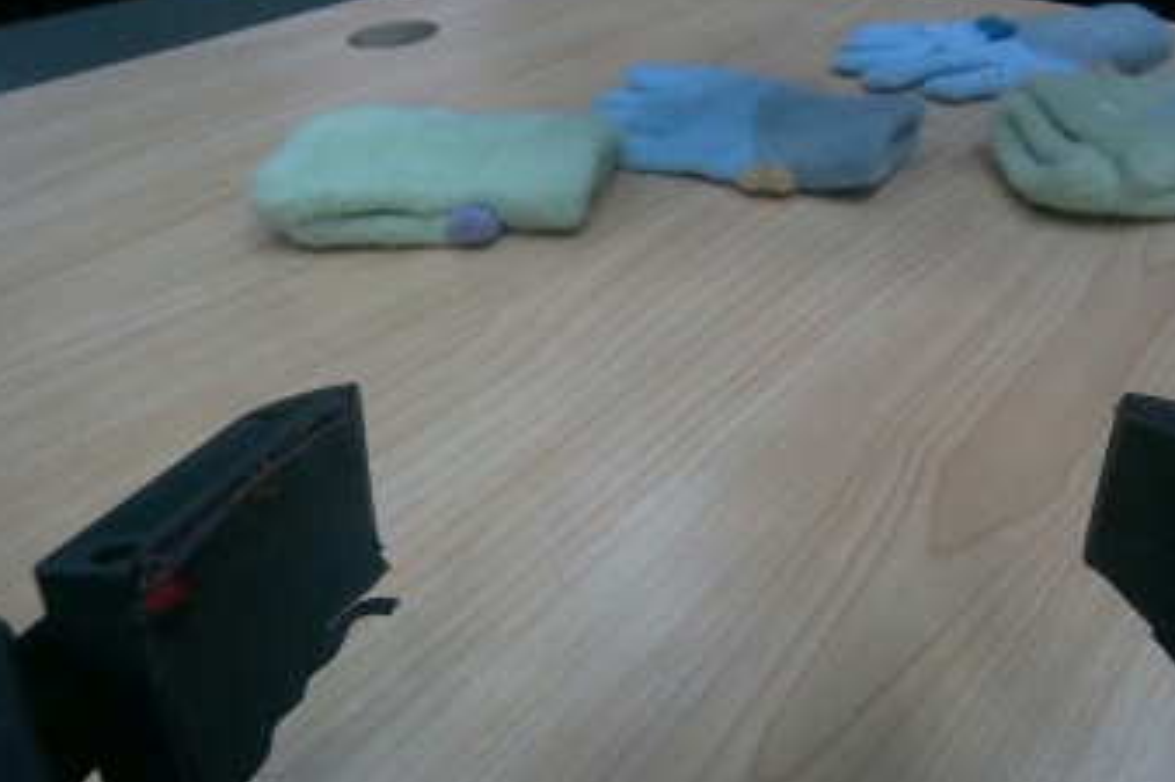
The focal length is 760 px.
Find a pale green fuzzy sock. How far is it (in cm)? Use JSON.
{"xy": [391, 175], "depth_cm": 24.0}
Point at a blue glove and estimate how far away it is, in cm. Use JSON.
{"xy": [717, 123], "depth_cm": 28.1}
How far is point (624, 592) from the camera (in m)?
0.145
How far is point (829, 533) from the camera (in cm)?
15.3
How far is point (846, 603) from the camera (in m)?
0.141
